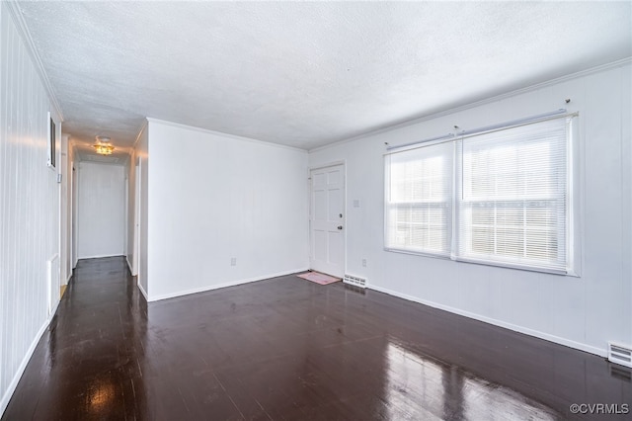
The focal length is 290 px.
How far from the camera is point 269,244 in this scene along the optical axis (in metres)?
5.16

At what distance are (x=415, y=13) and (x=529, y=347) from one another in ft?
9.52

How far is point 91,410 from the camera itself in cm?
174

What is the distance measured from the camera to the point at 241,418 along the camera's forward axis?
1.71 metres

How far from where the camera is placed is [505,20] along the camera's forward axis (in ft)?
6.06

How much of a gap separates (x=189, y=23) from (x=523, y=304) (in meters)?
3.77

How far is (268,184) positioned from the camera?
204 inches

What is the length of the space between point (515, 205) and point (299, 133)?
3.06 metres

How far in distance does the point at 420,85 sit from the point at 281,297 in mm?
3105

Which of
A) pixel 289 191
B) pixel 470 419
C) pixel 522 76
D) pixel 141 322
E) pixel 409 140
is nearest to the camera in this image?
pixel 470 419

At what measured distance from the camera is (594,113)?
2.50 m

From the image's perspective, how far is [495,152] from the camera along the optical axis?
10.2ft

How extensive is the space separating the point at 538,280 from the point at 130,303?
15.5ft

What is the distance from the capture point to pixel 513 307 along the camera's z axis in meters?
2.96

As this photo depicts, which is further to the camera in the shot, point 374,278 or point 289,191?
point 289,191

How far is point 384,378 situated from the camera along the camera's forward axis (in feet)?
6.98

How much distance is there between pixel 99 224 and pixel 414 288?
7.67m

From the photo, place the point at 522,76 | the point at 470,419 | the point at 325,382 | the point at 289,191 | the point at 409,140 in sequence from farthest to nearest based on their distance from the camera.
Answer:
the point at 289,191, the point at 409,140, the point at 522,76, the point at 325,382, the point at 470,419

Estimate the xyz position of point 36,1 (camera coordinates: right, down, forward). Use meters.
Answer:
(-1.65, -1.23, 1.69)

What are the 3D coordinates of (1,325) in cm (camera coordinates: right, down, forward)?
(-183, 67, 167)

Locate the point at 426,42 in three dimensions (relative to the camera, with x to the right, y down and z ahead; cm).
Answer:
(79, -121, 208)

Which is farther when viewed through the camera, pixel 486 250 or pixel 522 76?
pixel 486 250
